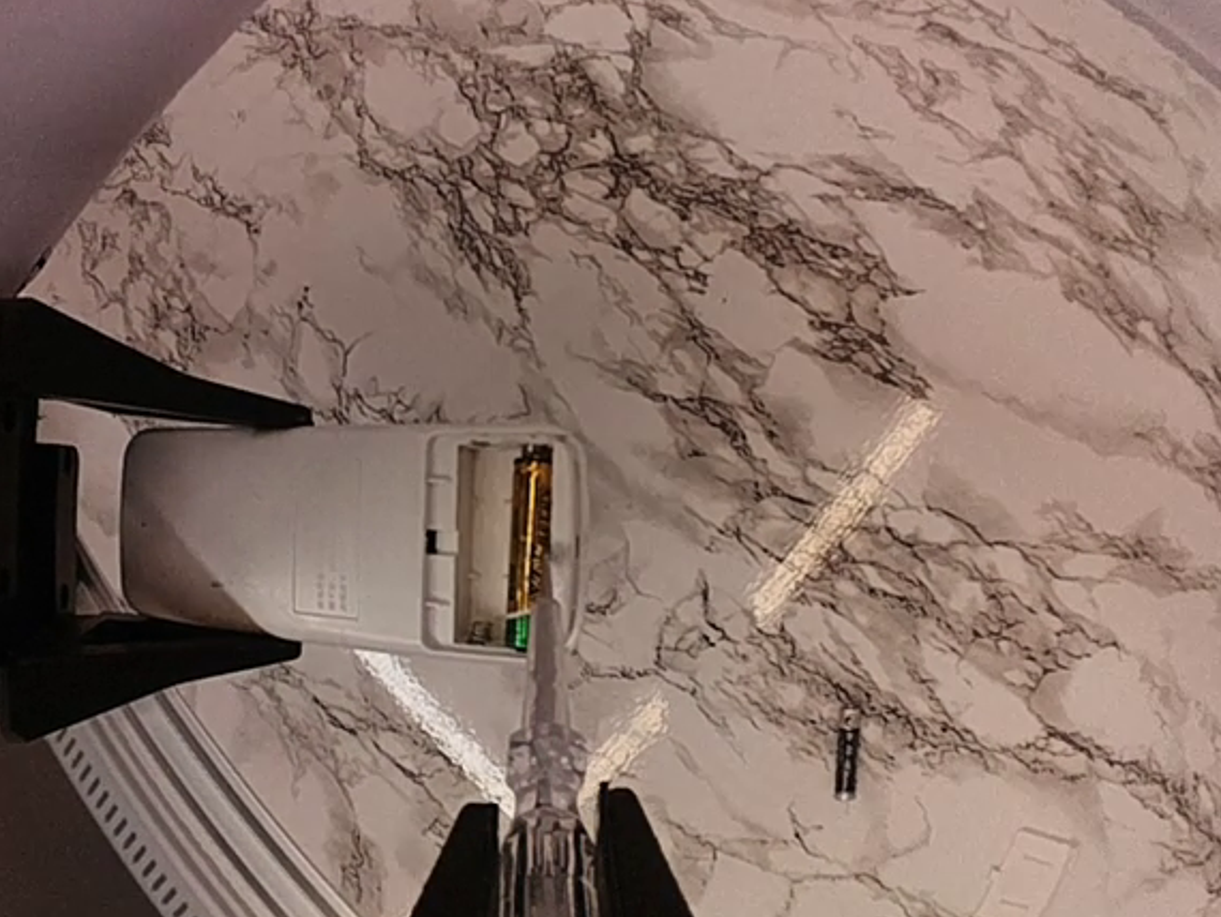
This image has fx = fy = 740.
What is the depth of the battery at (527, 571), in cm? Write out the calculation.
Physical span ≈ 4.5 cm
Edges: (524, 650), (534, 447)
Span in the image = √((534 − 524)² + (650 − 447)²) = 203 px
Distance from the camera = focal length × physical span ÷ span in the image = 740 × 4.5 ÷ 203 = 16.4 cm
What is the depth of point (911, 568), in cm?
29.7
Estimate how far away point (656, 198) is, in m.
0.362
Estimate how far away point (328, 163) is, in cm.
42.6
